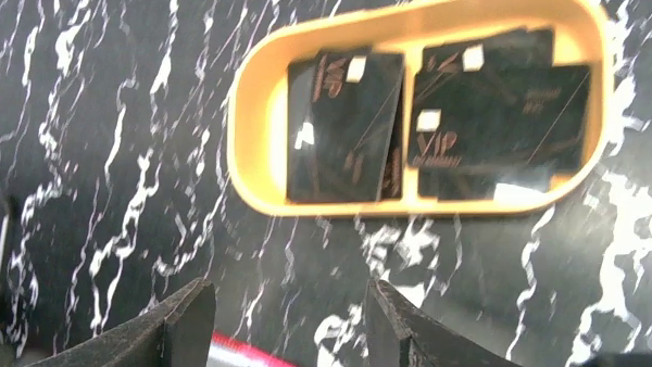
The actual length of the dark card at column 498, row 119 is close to 8.3 cm.
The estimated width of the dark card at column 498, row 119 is 5.1 cm.
